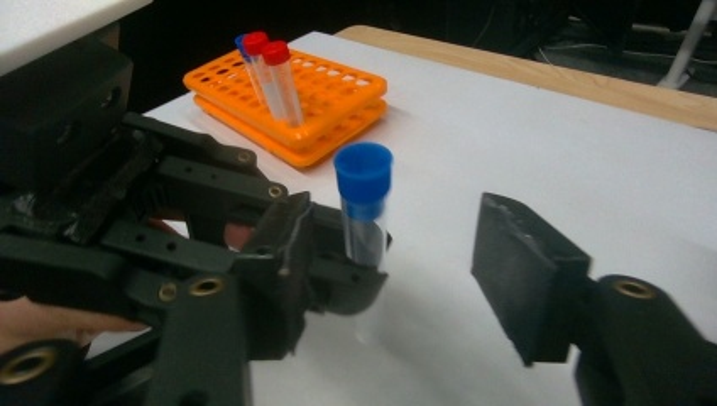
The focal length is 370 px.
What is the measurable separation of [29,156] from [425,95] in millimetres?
380

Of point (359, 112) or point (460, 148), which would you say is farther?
point (359, 112)

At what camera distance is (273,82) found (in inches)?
11.65

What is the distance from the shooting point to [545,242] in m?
0.073

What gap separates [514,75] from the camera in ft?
1.528

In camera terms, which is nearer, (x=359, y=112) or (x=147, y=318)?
(x=147, y=318)

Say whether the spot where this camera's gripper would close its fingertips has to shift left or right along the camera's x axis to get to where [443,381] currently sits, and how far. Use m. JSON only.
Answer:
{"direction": "right", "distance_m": 0.039}

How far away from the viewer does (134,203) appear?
0.439ft

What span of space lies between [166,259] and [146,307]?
0.047 ft

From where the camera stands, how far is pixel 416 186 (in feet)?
1.048

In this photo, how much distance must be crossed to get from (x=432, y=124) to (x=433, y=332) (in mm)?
227

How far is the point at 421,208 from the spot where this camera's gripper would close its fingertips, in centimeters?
19.3

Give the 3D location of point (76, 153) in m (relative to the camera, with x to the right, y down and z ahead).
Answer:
(-0.094, -0.017, 0.122)

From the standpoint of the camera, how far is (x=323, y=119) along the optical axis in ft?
1.090

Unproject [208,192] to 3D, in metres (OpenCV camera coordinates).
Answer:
(-0.056, -0.004, 0.138)

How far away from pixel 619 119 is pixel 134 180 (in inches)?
15.56

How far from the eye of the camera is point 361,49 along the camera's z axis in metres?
0.543

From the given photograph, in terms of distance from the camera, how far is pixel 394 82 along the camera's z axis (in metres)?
0.458

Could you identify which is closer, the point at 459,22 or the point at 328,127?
the point at 328,127

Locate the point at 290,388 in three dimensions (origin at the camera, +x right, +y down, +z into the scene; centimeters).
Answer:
(-4.0, 10.8, 21.4)

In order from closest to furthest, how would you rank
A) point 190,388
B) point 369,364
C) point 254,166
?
point 190,388, point 254,166, point 369,364

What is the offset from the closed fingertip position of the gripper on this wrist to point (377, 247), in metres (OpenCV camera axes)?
(-0.002, 0.008, 0.005)

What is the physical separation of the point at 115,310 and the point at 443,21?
1653mm

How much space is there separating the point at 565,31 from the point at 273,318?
2256 mm

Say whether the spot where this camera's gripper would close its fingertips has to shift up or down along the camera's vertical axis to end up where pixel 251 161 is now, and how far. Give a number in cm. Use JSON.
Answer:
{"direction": "up", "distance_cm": 2.3}

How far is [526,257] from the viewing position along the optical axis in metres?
0.075

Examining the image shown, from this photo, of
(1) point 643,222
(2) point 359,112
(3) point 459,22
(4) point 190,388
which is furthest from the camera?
(3) point 459,22
